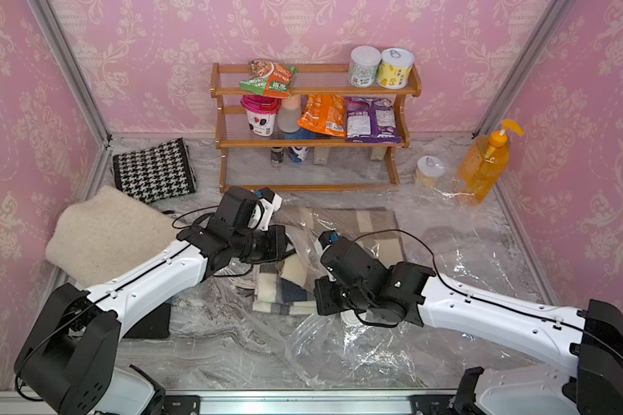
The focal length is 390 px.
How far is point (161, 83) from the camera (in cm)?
111.6
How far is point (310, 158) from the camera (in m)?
1.137
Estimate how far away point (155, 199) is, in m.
1.057
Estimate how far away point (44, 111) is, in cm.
95.9
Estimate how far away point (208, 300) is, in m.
0.904
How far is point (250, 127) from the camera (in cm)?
101.5
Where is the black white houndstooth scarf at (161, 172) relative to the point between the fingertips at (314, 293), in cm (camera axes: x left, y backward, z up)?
39.3, -27.4, 25.1
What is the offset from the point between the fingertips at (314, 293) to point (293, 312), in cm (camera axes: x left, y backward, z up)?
4.1, -5.9, -6.0
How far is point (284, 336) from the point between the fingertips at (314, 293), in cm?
12.2
